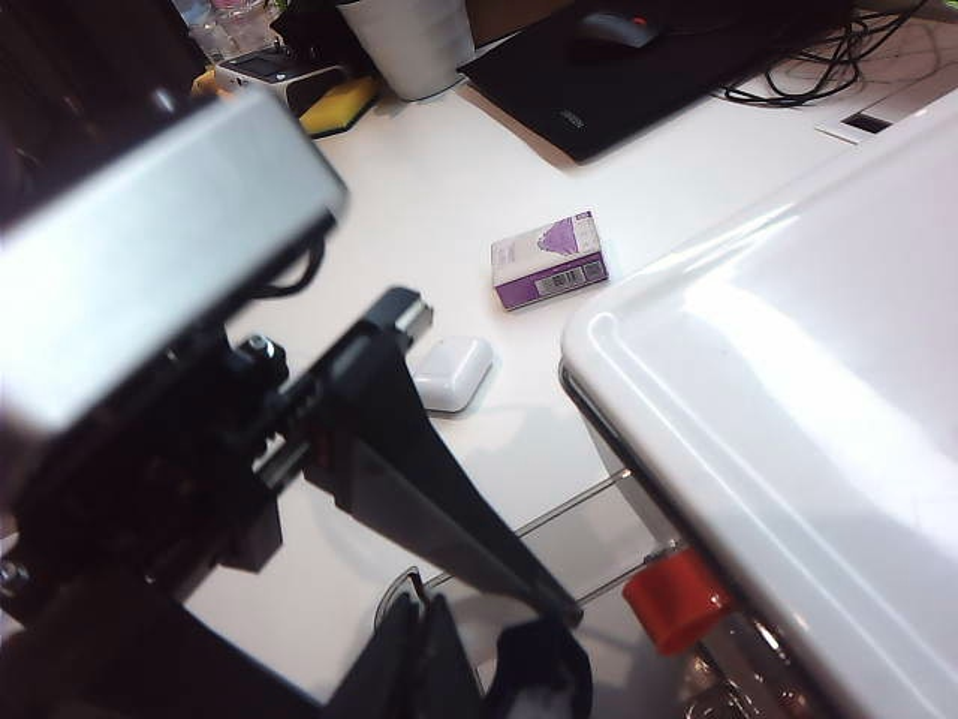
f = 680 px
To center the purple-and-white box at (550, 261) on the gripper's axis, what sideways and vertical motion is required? 4.3 centimetres to the right / 9.8 centimetres down
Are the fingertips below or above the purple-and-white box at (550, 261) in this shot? below
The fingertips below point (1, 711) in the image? no
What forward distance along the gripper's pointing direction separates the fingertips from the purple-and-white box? 35.2 centimetres
